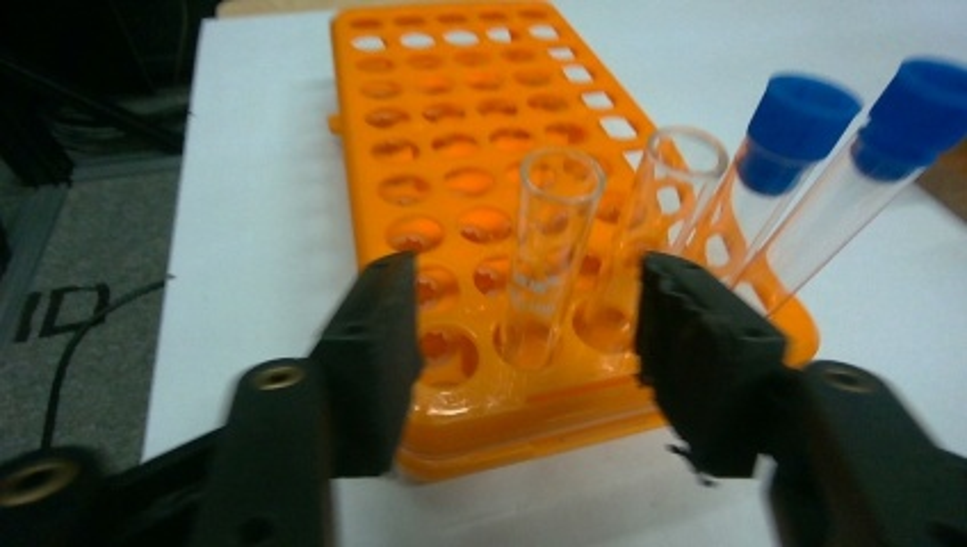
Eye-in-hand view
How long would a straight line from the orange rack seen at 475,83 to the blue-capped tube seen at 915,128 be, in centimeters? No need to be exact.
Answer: About 17 centimeters, straight-line.
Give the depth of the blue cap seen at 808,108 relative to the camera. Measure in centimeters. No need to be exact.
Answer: It's roughly 9 centimeters from the lens.
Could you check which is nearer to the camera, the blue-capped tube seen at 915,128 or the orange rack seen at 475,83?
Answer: The blue-capped tube is nearer the lens.
